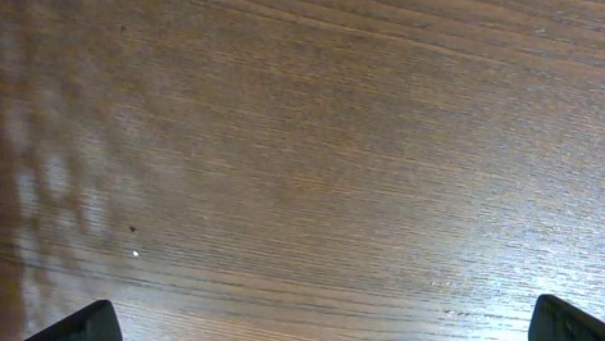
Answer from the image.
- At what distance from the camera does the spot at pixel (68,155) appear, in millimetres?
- 224 mm or so.
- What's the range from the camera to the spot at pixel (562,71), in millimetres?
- It's roughly 178 mm from the lens.
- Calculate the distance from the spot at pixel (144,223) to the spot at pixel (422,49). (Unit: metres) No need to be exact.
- Straight line: 0.17 m.
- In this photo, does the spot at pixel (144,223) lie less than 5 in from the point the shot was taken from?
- no
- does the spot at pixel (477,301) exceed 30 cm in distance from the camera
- no
